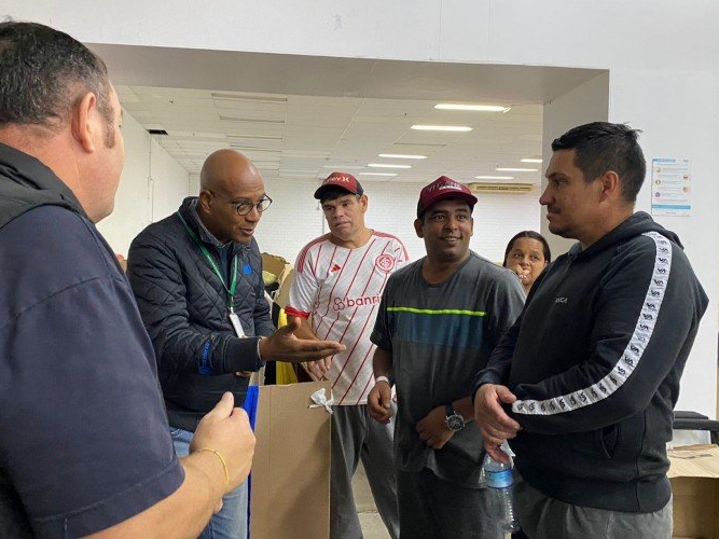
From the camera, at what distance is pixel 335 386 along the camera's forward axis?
2566 mm

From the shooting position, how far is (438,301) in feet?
6.34

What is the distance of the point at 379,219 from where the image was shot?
15.9 meters

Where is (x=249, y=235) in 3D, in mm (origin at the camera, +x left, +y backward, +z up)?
(333, -1764, 103)

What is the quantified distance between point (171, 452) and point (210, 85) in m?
3.08

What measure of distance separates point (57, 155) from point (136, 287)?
2.95 ft

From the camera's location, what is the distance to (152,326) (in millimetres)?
1528

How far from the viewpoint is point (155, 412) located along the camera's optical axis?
62 cm

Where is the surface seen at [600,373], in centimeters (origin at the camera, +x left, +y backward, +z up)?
(-52, -129, -23)

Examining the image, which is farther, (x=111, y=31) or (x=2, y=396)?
(x=111, y=31)

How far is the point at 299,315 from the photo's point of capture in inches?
106

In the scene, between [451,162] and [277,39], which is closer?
[277,39]

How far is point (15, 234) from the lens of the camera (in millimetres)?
576

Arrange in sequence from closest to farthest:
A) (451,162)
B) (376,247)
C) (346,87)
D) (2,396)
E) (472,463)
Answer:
(2,396)
(472,463)
(376,247)
(346,87)
(451,162)

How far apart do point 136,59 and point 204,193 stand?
1608mm

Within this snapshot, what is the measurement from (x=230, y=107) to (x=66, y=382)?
699 cm

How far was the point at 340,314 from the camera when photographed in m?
2.59

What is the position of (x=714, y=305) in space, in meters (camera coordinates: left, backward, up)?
(-1.86, -3.14, -0.19)

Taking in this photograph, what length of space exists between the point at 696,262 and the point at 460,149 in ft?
23.9

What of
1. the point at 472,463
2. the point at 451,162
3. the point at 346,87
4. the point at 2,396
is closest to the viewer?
the point at 2,396

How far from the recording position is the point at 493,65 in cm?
295

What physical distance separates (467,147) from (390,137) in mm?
1558

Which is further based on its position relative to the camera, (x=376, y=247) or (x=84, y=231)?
(x=376, y=247)
